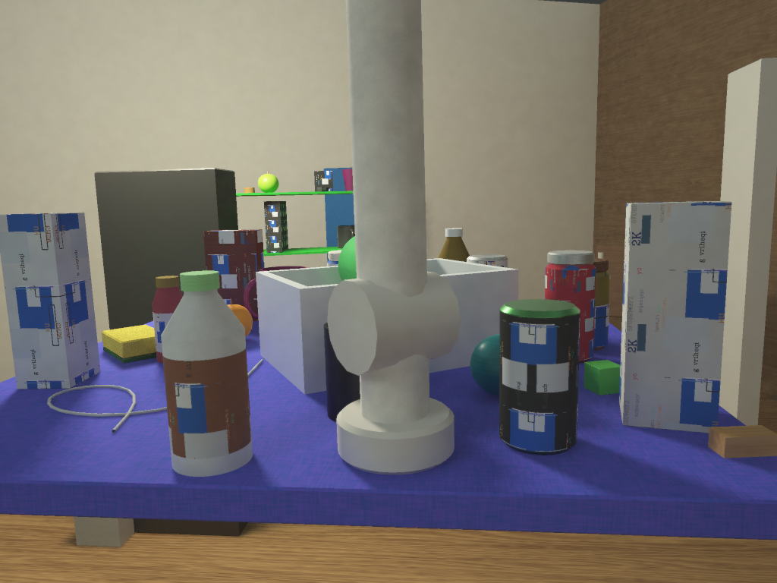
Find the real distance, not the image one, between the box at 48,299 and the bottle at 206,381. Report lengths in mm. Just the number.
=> 351
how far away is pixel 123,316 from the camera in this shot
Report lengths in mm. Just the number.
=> 1853
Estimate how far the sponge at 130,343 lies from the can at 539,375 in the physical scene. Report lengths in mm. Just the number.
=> 587
